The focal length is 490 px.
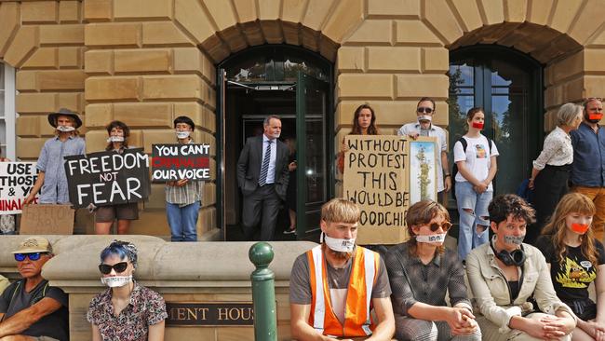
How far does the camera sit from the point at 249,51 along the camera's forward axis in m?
8.55

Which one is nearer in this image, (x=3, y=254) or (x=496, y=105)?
(x=3, y=254)

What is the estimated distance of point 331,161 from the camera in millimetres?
8469

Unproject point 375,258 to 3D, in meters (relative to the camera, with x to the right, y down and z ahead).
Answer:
(0.49, 0.59, 3.28)

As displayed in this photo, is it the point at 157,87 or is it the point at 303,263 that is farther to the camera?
the point at 157,87

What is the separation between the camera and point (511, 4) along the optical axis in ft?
24.2

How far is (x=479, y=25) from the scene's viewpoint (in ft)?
24.3

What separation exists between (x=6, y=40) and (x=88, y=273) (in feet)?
22.4

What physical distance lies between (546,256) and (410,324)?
4.54 feet

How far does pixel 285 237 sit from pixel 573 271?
6085 millimetres

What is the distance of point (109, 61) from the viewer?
752 centimetres

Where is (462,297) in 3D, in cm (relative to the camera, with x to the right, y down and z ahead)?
(112, 89, 343)

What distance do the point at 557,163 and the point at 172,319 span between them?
4857 millimetres

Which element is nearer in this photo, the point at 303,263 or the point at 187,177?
the point at 303,263

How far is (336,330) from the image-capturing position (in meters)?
3.18

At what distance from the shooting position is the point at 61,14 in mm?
8492

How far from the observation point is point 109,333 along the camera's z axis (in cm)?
348

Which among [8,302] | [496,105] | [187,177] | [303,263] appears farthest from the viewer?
[496,105]

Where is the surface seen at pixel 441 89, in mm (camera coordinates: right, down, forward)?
(2105, -1218, 7406)

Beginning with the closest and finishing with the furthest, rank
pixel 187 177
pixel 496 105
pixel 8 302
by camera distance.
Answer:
pixel 8 302 → pixel 187 177 → pixel 496 105

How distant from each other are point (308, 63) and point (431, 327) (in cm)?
620

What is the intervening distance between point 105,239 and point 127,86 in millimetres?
3662

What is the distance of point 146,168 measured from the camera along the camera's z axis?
6.64 metres
